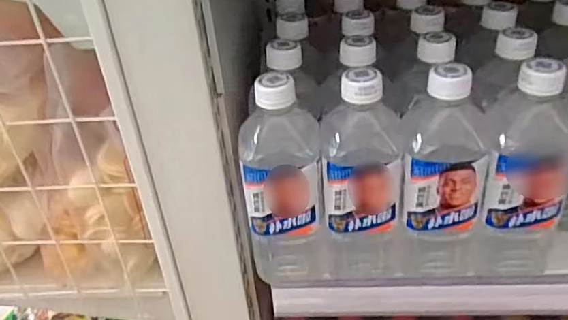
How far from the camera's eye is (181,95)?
396 mm

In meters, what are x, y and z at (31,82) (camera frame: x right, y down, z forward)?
(-0.201, -0.062, 0.423)

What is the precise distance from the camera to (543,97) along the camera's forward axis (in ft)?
1.253

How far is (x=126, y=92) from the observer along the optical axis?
0.395 m

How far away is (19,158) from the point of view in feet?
1.452

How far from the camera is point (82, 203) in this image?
469mm

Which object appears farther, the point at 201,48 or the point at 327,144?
the point at 327,144

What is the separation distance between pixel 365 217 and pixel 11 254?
348mm

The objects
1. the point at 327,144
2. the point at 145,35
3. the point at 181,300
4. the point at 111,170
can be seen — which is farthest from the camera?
the point at 181,300

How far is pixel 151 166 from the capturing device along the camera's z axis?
0.435 meters

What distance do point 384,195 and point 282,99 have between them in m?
0.112

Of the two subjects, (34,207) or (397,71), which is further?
(397,71)

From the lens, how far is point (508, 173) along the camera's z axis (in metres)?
0.406

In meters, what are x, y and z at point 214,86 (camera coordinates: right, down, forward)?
(-0.054, -0.057, 0.408)

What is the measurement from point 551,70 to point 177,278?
1.205 ft

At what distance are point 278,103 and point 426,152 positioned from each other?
0.118m

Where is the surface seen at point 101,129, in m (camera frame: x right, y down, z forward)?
(-0.151, -0.025, 0.439)

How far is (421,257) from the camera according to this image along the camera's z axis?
0.473 m

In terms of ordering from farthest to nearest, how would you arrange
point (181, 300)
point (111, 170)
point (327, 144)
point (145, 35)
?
point (181, 300) → point (111, 170) → point (327, 144) → point (145, 35)

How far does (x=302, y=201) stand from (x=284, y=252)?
0.244 feet

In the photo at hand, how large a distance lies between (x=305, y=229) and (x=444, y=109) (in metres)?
0.149

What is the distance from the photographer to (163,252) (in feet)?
1.608

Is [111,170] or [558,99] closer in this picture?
[558,99]
